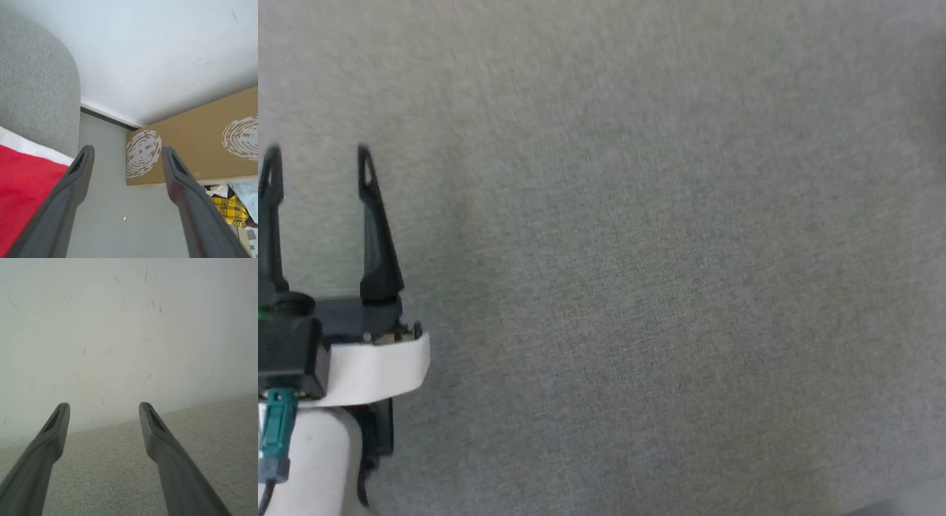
1. Find the depth of the point at (251, 457). A rough figure will do.
220 millimeters
2. Find the depth of the point at (87, 289). A rough figure will do.
339 millimeters
3. Find the depth of the point at (205, 388). A rough figure will do.
557 millimeters
4. Find the depth of the pale wall at (96, 329). A rough figure will do.
376 millimeters
5. Find the depth of the point at (67, 271). A rough figure will do.
314 millimeters
6. Find the depth of the point at (135, 330). A rough figure will do.
409 millimeters
7. Has the point at (211, 348) got more than 330 millimeters of space between it and the camera? Yes or no?
yes
8. Estimate depth: the point at (70, 450). A rough figure will do.
267 millimeters
